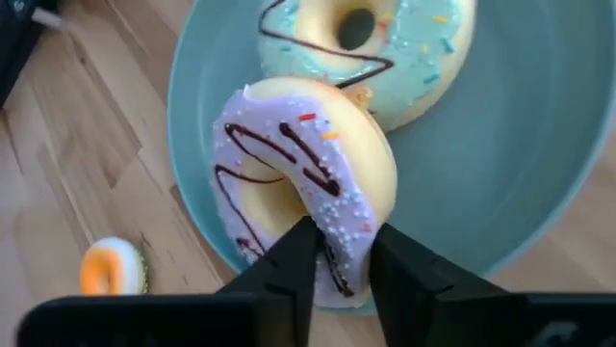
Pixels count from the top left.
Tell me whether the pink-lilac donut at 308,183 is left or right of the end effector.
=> Left.
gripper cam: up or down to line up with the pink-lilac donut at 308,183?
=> Up.
